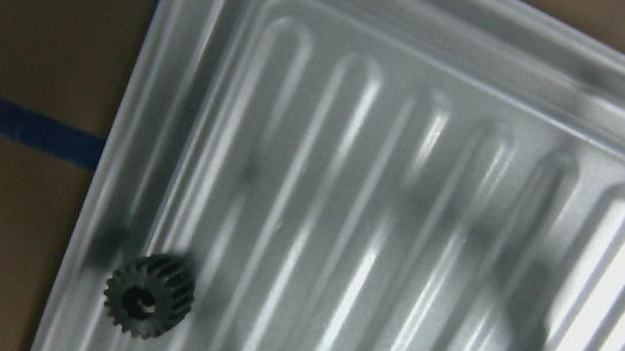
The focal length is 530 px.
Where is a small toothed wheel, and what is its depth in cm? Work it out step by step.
Position in the image: (149, 294)
Opposite edges: (133, 262), (167, 330)
Apparent size = sqrt((167 - 133)^2 + (330 - 262)^2) = 76 px
True size ≈ 2.0 cm
Distance = focal length * true size / apparent size = 530 * 2.0 / 76 = 13.9 cm
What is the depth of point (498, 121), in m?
0.143
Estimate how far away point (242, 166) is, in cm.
14.8
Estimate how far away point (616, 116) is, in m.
0.142
